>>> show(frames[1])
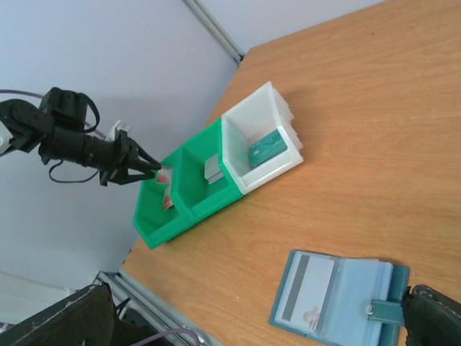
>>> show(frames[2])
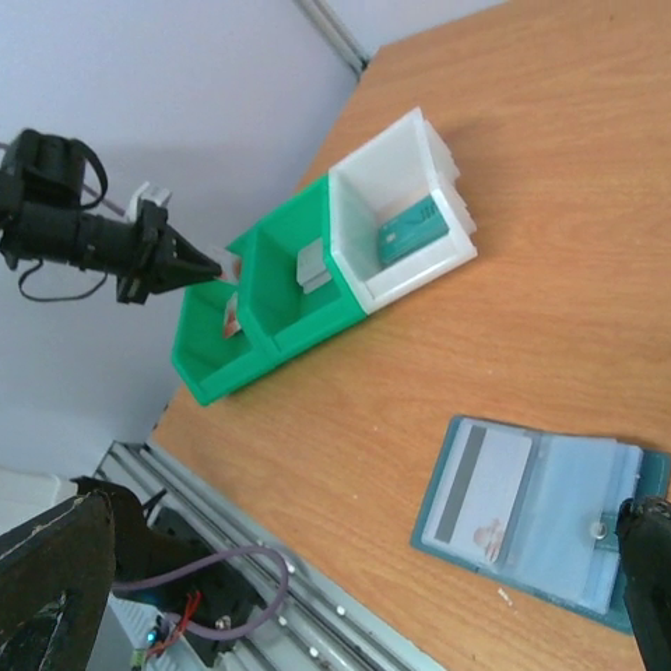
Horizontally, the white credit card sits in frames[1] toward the right.
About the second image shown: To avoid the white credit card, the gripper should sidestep left.
